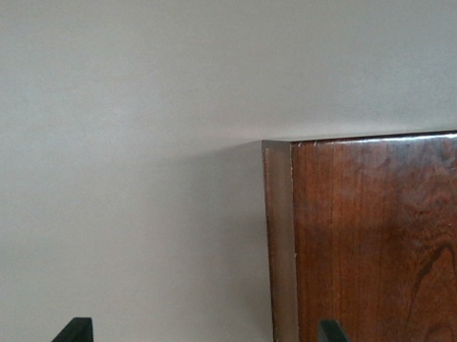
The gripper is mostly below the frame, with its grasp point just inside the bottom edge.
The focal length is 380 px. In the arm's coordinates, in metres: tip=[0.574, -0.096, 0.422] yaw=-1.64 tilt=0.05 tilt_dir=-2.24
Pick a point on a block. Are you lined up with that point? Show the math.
Block: at (404, 236)
Where the gripper would land: (212, 204)
Gap right in the image ≈ 0.198 m
Gap up in the image ≈ -0.008 m
Image right, in the arm's axes = (cos(yaw), sin(yaw)) = (cos(-1.64), sin(-1.64)) = (-0.069, -0.998)
Image up, in the arm's axes = (-sin(yaw), cos(yaw)) = (0.998, -0.069)
Move = gap right * image right + gap up * image up = 0.198 * (-0.069, -0.998) + (-0.008) * (0.998, -0.069) = (-0.022, -0.197) m
Target = tip + move = (0.574, -0.096) + (-0.022, -0.197) = (0.552, -0.293) m
Distance to move = sqrt((-0.022)^2 + (-0.197)^2) = 0.198 m
Lined up (within 0.02 m)? 0.198 >= 0.02, so no
